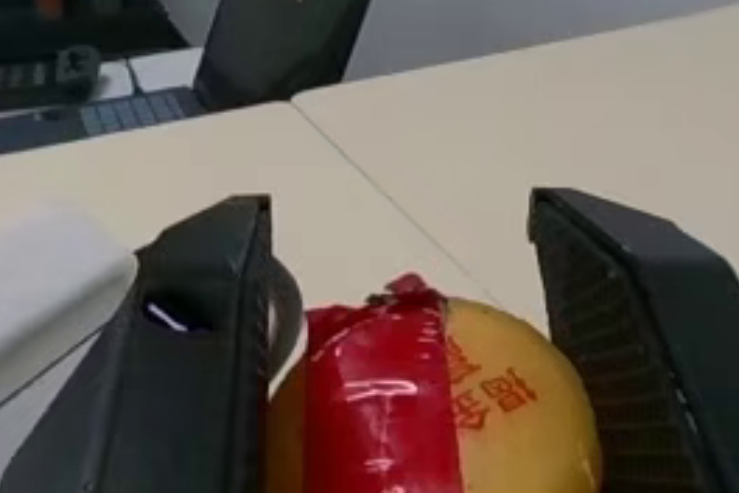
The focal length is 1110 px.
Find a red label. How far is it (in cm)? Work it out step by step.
Position in the image: (379, 427)
Edge pixels: (306, 417), (451, 406)
Size in the image = √((451 - 306)² + (417 - 406)²) = 145 px
Actual size ≈ 1.1 cm
Depth = focal length × actual size / size in the image = 1110 × 1.1 / 145 = 8.4 cm
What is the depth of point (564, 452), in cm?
7.8
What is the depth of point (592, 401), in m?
0.083
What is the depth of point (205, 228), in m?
0.086
